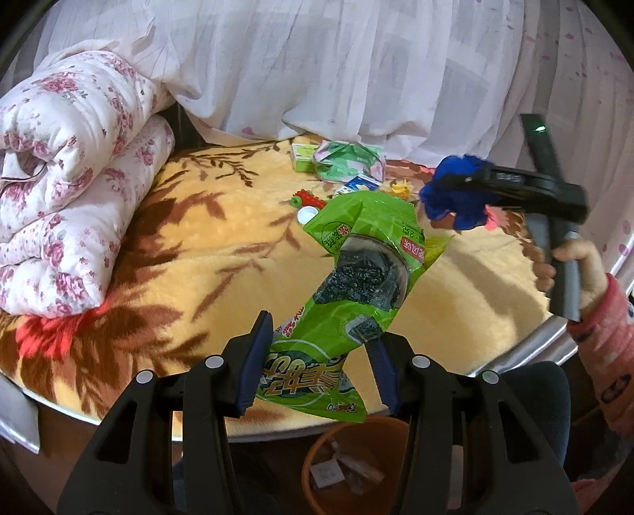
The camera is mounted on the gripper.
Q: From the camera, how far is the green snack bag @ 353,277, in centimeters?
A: 9.2 centimeters
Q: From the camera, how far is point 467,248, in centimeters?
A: 40.1 centimeters
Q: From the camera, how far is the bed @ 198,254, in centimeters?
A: 29.6 centimeters
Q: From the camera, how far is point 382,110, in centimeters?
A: 58.2 centimeters
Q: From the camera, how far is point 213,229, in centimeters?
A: 33.9 centimeters
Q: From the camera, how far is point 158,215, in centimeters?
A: 33.9 centimeters
